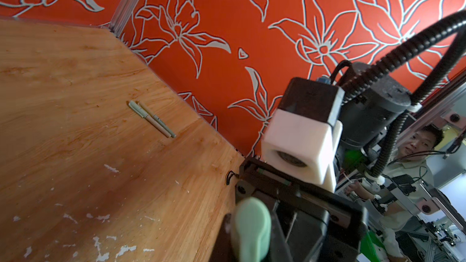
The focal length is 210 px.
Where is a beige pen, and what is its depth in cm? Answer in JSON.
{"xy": [141, 112], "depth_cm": 55.3}
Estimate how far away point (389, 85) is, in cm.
17.7
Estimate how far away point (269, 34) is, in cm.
72.4
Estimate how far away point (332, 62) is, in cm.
71.0
